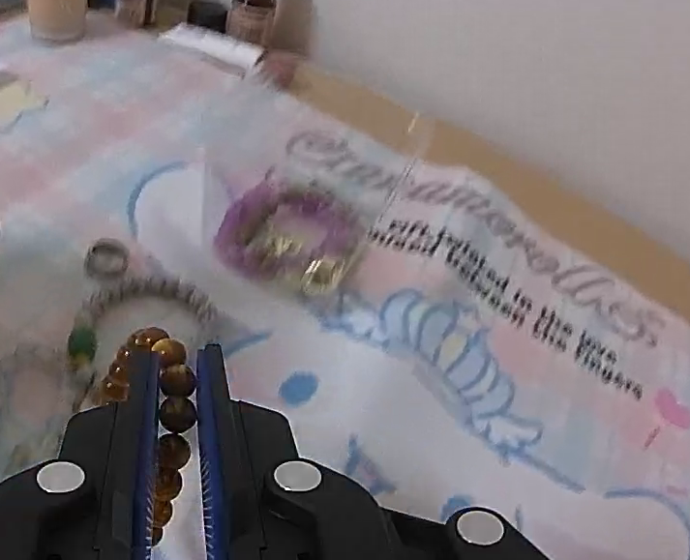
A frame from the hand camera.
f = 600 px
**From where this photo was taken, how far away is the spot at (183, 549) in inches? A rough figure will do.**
7

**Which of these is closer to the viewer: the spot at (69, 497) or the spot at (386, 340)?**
spot at (69, 497)

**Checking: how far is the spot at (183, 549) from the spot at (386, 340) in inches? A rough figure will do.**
5

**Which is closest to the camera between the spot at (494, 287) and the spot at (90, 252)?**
spot at (90, 252)

